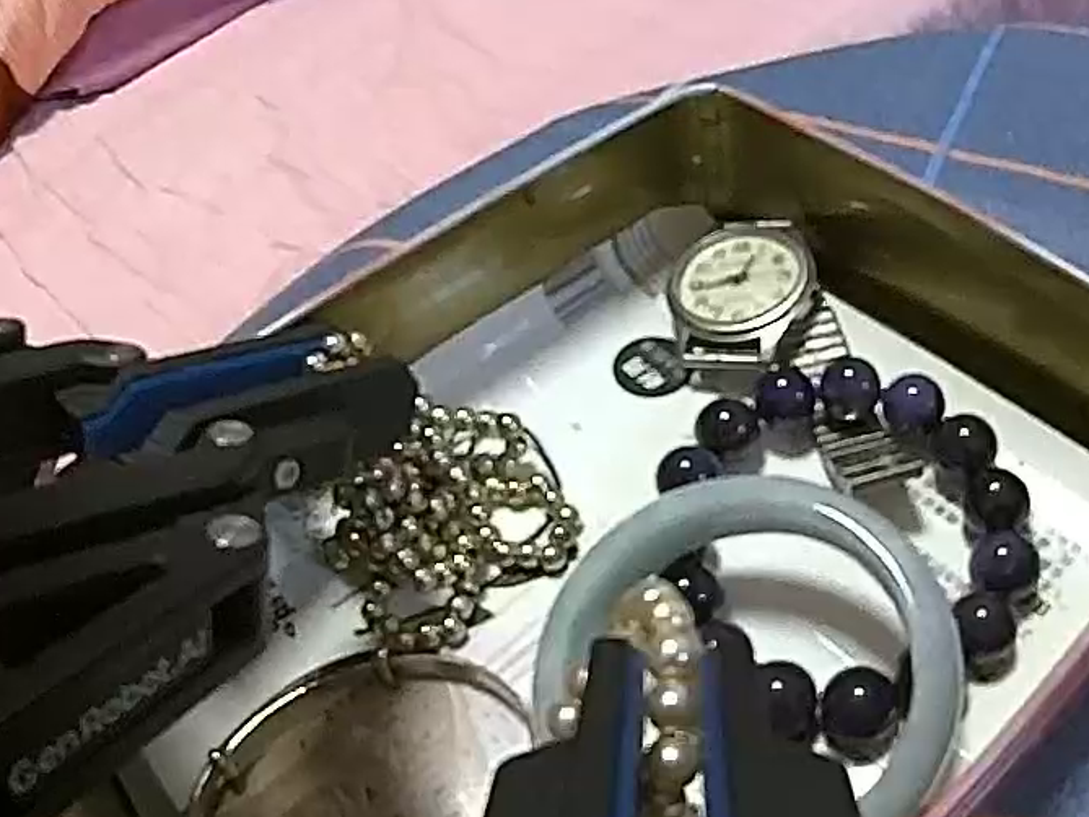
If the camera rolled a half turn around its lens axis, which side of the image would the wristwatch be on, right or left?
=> left
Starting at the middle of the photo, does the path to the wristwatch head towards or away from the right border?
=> towards
